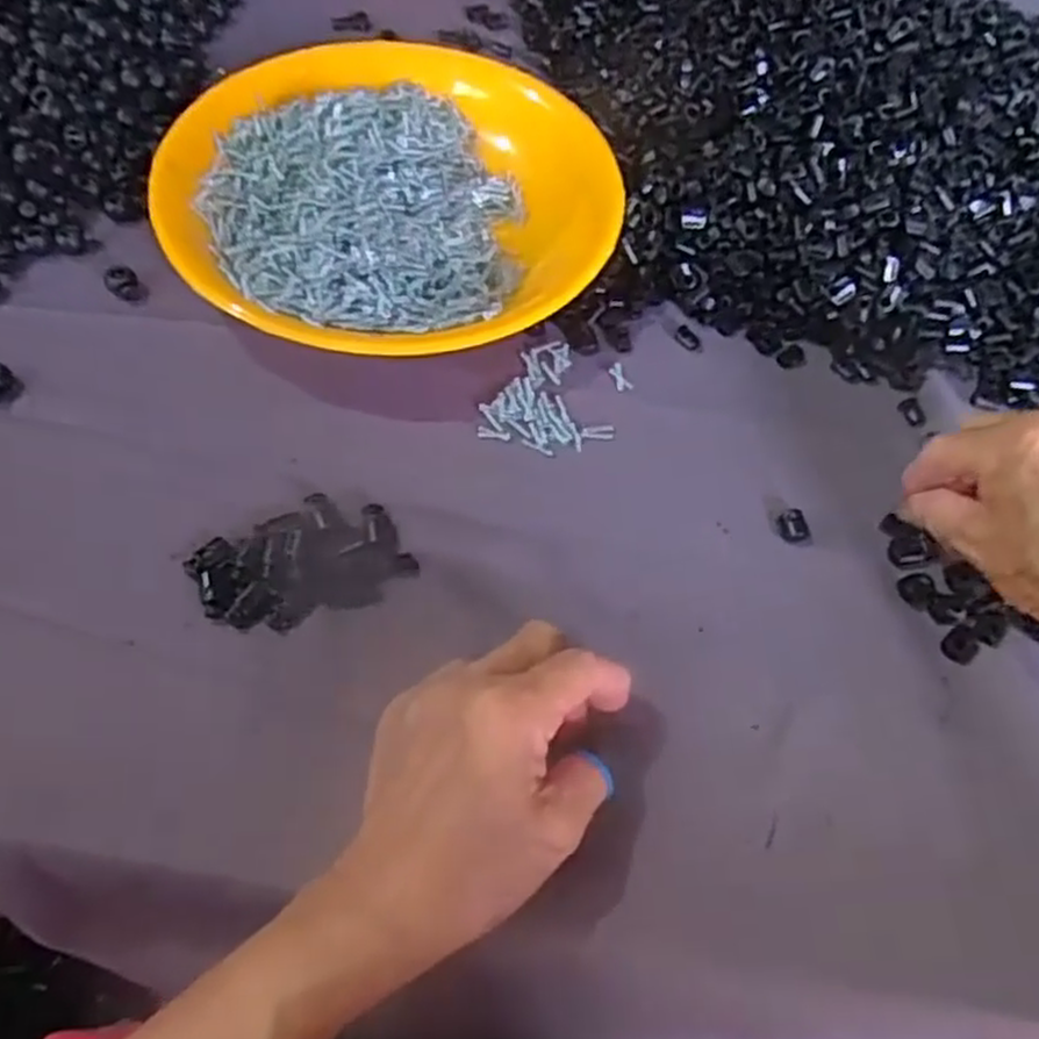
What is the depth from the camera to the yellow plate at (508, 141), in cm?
47.4
